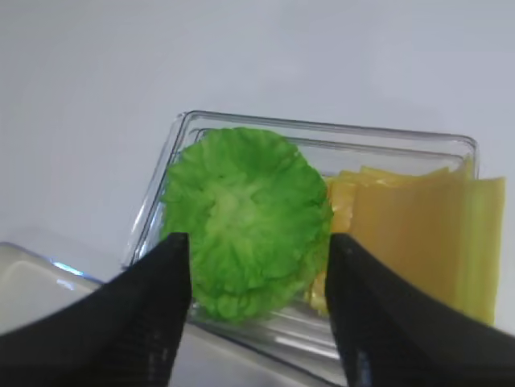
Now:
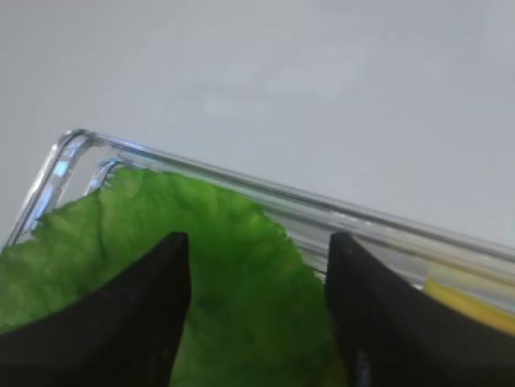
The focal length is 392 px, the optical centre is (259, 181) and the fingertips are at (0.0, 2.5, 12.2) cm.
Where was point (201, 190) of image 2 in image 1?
[256, 133]
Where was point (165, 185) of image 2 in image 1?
[235, 134]
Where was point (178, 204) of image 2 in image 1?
[243, 142]
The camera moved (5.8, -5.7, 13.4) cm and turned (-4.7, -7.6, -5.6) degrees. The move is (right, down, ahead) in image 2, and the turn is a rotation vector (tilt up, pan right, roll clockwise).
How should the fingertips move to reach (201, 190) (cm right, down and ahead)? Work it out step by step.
Same point in image 1: (256, 133)
Lens distortion: small
Corrected for the turn = (256, 133) rotated by (4.7, 7.6, 5.6) degrees = (315, 102)
Parallax in x = 315 - 201 = 114 px
Pixels from centre = 315 - 259 = 56 px
Depth = (focal length * move right - pixels from centre * move ahead) / parallax = (392 * 5.8 - 56 * 13.4) / 114 = (2273.6 - 750.4) / 114 = 1523.2 / 114 = 13.4 cm
Right of the camera = (x - centre x) * depth / focal length = (201 - 259) * 13.4 / 392 = -2.0 cm
Down from the camera = (y - centre y) * depth / focal length = (190 - 181) * 13.4 / 392 = 0.3 cm
Offset = (right, down, depth) - fingertips = (-2.0, 0.3, 13.4) - (0.0, 2.5, 12.2) = (-2.0, -2.2, 1.2) cm
Would the fingertips close on that exact spot? no
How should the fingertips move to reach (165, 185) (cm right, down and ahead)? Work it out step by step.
Same point in image 1: (235, 134)
Lens distortion: small
Corrected for the turn = (235, 134) rotated by (4.7, 7.6, 5.6) degrees = (293, 101)
Parallax in x = 293 - 165 = 128 px
Pixels from centre = 293 - 259 = 34 px
Depth = (focal length * move right - pixels from centre * move ahead) / parallax = (392 * 5.8 - 34 * 13.4) / 128 = (2273.6 - 455.6) / 128 = 1818 / 128 = 14.2 cm
Right of the camera = (x - centre x) * depth / focal length = (165 - 259) * 14.2 / 392 = -3.4 cm
Down from the camera = (y - centre y) * depth / focal length = (185 - 181) * 14.2 / 392 = 0.1 cm
Offset = (right, down, depth) - fingertips = (-3.4, 0.1, 14.2) - (0.0, 2.5, 12.2) = (-3.4, -2.4, 2.0) cm
Would the fingertips close on that exact spot? no
